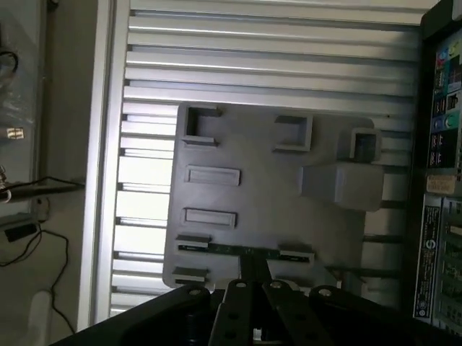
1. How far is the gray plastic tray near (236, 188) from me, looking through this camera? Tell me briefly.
Estimated at 12.3 inches.
